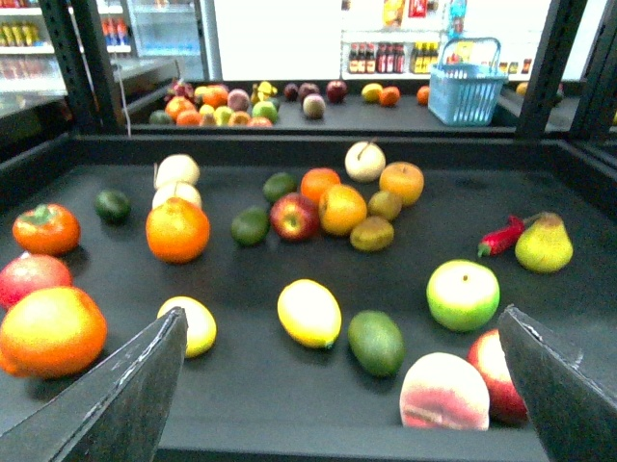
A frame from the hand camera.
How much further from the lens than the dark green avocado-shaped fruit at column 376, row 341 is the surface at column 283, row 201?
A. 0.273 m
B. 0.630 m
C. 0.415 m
A
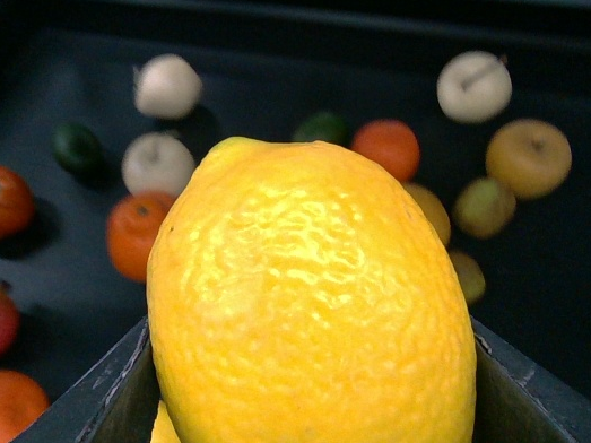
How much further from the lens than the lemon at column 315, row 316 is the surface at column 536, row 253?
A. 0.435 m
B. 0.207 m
A
